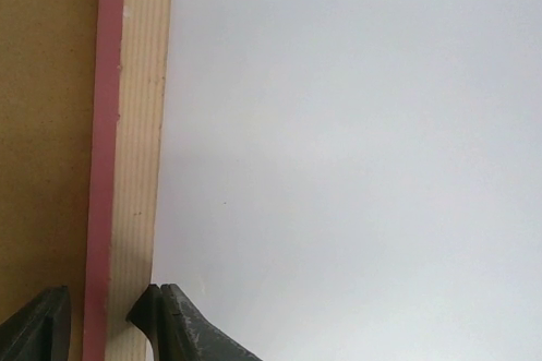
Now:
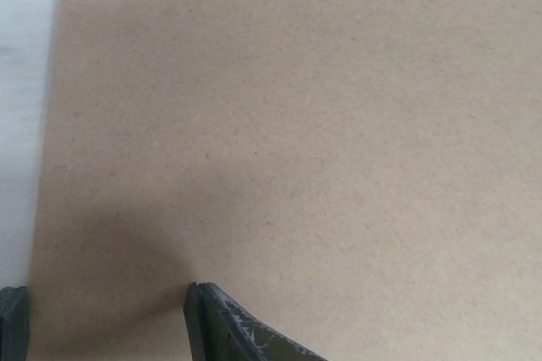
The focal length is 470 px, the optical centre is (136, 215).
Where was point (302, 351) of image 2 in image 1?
on the gripper
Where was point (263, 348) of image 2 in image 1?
on the gripper
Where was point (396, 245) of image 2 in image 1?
out of view
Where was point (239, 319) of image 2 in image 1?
on the gripper
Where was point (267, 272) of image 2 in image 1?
out of view
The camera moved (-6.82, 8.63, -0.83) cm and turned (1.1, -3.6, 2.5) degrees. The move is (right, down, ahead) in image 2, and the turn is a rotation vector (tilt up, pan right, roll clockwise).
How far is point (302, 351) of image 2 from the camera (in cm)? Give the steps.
Same point in image 1: it moves with the camera, so can't triangulate
Depth by eye: about 9.1 cm
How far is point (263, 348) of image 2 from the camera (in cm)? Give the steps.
Same point in image 1: it moves with the camera, so can't triangulate
Depth by eye: about 9.2 cm
